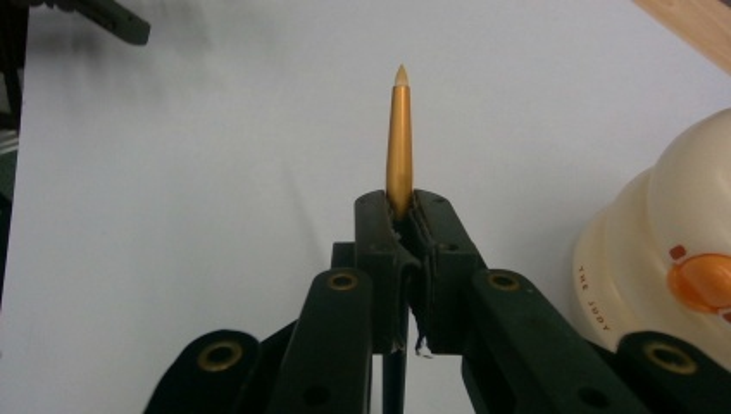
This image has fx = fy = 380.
Say which is more distant from the camera: the gold-tipped pencil @ [397, 140] or the surface at [454, 47]. Reply in plain English.

The surface at [454, 47] is further away.

closest to cam between the surface at [604, 250] and the surface at [564, 56]? Reply in plain English.

The surface at [604, 250] is nearer the lens.

Tell me which of the surface at [109, 61] and the surface at [693, 245] sits nearer to the lens. Reply in plain English.

It looks like the surface at [693, 245] is nearer.

Say the depth of the surface at [506, 21]. Reply in plain English.

It's roughly 310 millimetres from the lens.

For this image, is the surface at [102, 54] less than 200 millimetres away from the camera?

nope

Estimate the distance that separates the gold-tipped pencil @ [397, 140] and the surface at [564, 56]. Reply in plain English.

roughly 248 millimetres

